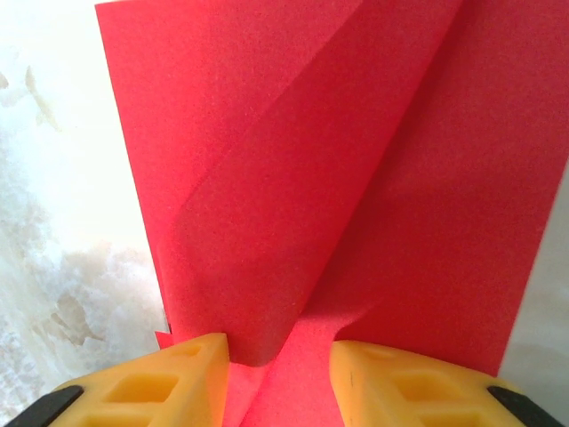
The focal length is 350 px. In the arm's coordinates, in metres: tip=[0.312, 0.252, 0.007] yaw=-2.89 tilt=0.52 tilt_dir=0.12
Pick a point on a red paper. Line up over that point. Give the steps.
Red paper: pixel (261, 122)
Spot straight below the gripper: (290, 345)
Offset right in the picture: about -0.007 m
Offset up in the picture: about 0.058 m
Picture right, in the arm's axes = (cos(yaw), sin(yaw)) = (cos(-2.89), sin(-2.89)) = (-0.969, -0.249)
Picture up, in the arm's axes = (-sin(yaw), cos(yaw)) = (0.249, -0.969)
Move = offset right * picture right + offset up * picture up = -0.007 * (-0.969, -0.249) + 0.058 * (0.249, -0.969) = (0.021, -0.054) m
Target = tip + move = (0.312, 0.252) + (0.021, -0.054) = (0.333, 0.198) m
Length of the move = sqrt(0.021^2 + (-0.054)^2) = 0.058 m
Lined up before moving (within 0.02 m)? 0.058 >= 0.02, so no
